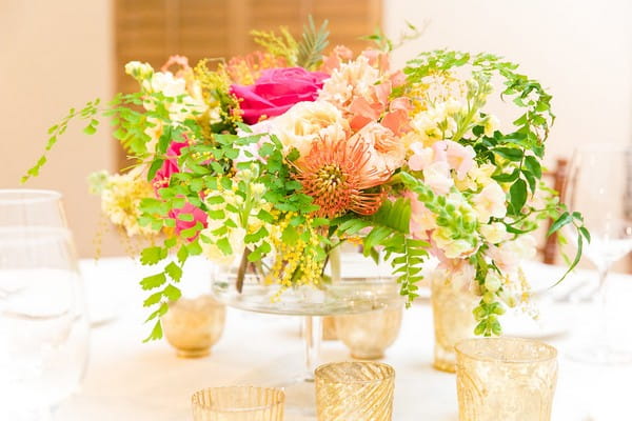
Depth estimate for the clear glass vase @ (311, 305), please. [m] Number only.
Answer: 1.228
Depth estimate for the pink rose @ (277, 92), please. [m] Number only.
Answer: 1.191
Depth estimate for the green foliage @ (390, 241), please. [m] Number only.
Answer: 1.106
Depth estimate for the glass rim @ (510, 360), please. [m] Number only.
Answer: 1.123
Depth estimate for the floral centerpiece @ (329, 164), please. [m] Number only.
Answer: 1.116
Depth estimate for the gold candle holder @ (451, 321), please. [m] Number only.
Answer: 1.311
Give an estimate of the overall length of the pink rose @ (277, 92). [m] Number only.
Answer: 0.086
Between the glass rim @ (510, 360) and the floral centerpiece @ (329, 164), which object is physically bigger?
Answer: floral centerpiece
